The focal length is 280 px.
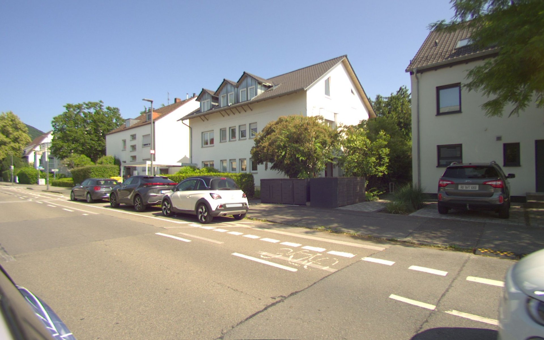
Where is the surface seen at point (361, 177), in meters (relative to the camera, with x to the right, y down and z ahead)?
(4.40, 0.38, 13.24)

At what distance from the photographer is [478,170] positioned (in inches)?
329

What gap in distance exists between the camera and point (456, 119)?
13373 millimetres

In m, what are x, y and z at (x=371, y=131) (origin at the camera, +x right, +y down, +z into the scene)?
(5.87, -2.05, 16.01)

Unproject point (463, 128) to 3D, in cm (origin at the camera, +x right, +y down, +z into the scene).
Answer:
(912, -184, 1319)

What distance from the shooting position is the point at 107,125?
52308mm

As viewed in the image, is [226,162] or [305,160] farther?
[226,162]

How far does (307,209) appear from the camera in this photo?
10.0m

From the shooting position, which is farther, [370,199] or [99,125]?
[99,125]

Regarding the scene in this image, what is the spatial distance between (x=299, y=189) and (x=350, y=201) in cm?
218

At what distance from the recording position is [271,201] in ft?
40.9

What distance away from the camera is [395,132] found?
16098mm

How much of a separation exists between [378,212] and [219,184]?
16.9 feet

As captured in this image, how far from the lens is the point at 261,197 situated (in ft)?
45.9

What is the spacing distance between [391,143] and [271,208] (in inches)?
362

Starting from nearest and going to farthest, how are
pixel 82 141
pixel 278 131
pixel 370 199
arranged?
pixel 370 199
pixel 278 131
pixel 82 141

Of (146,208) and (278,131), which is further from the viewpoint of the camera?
(278,131)

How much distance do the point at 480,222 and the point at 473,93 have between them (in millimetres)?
8497

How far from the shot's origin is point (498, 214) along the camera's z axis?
804 cm

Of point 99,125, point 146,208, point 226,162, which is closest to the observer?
point 146,208

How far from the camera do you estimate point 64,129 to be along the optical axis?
51.6 metres

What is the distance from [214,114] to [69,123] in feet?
125

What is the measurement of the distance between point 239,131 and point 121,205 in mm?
12947
